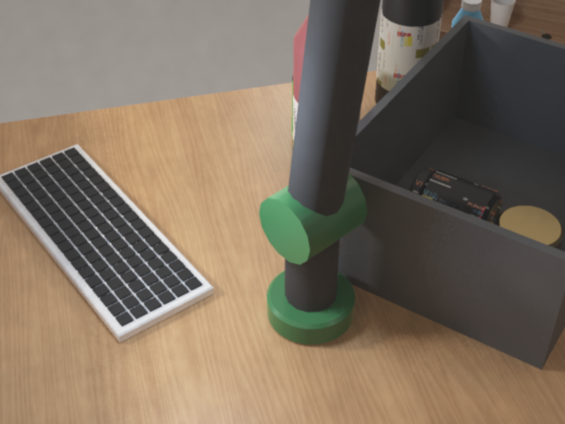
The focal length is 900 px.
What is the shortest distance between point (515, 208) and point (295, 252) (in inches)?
14.13

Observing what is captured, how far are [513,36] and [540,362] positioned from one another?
1.548 ft

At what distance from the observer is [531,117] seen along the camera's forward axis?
1303 millimetres

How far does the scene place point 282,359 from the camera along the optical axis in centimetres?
103.2

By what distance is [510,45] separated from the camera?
1.254 m

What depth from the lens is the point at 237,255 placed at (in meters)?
1.159

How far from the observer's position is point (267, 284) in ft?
3.676

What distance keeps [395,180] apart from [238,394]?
40.9 centimetres

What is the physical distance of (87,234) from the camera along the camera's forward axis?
1.165m

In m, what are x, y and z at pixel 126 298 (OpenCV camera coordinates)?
(-0.186, 0.103, 1.082)

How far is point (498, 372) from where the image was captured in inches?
40.05

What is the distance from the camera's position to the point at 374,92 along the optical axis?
1.436m

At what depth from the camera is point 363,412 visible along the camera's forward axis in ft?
3.208

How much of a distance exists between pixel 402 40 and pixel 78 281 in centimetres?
57.1

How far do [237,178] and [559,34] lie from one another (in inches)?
71.26

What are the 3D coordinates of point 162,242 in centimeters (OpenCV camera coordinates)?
(-15.2, 3.9, 115.4)

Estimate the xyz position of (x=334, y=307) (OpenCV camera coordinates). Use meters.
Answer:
(0.060, 0.111, 1.044)

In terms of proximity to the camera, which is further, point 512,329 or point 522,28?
point 522,28

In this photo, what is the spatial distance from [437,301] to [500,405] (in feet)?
0.457
